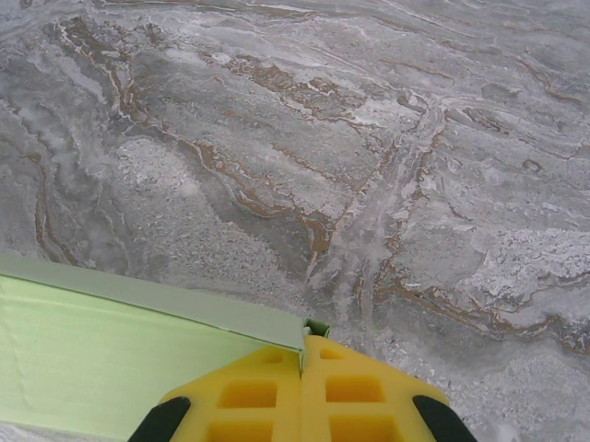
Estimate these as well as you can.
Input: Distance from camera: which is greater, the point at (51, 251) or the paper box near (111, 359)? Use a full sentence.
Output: Of the point at (51, 251) and the paper box near (111, 359), the one with the larger depth is the point at (51, 251).
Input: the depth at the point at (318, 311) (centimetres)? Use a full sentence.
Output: Measured from the camera, the point at (318, 311) is 21.4 centimetres away.
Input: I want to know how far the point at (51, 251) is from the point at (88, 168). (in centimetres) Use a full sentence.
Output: The distance of the point at (51, 251) from the point at (88, 168) is about 6.4 centimetres.
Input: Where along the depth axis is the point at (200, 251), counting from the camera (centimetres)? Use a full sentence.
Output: Along the camera's viewing axis, the point at (200, 251) is 22.7 centimetres out.
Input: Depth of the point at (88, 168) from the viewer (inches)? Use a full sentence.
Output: In this image, the depth of the point at (88, 168) is roughly 9.9 inches.
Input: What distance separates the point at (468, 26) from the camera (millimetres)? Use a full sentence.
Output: The distance between the lens and the point at (468, 26) is 353 millimetres.
